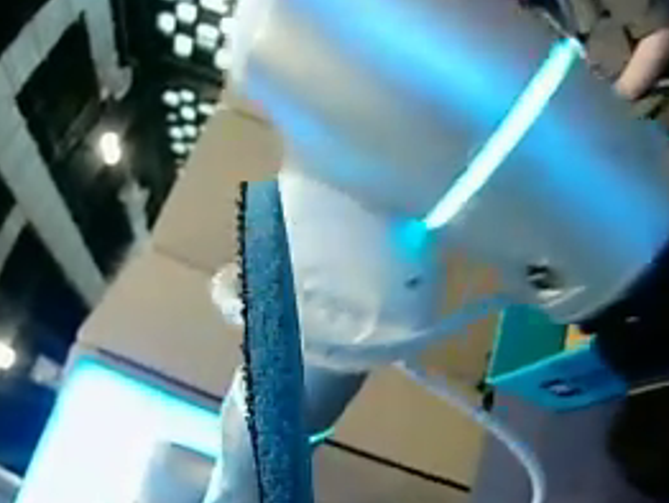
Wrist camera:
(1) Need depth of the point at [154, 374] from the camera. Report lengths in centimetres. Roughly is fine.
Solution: 189 centimetres or so.
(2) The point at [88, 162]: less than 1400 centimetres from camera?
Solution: Yes.
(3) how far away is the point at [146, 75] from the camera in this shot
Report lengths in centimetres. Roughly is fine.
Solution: The point at [146, 75] sits about 607 centimetres away.
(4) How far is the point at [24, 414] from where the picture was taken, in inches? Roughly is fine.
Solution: The depth is 230 inches.
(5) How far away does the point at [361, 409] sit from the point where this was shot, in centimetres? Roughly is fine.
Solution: The depth is 215 centimetres.
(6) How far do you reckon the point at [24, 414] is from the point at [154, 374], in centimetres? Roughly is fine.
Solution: Approximately 539 centimetres.
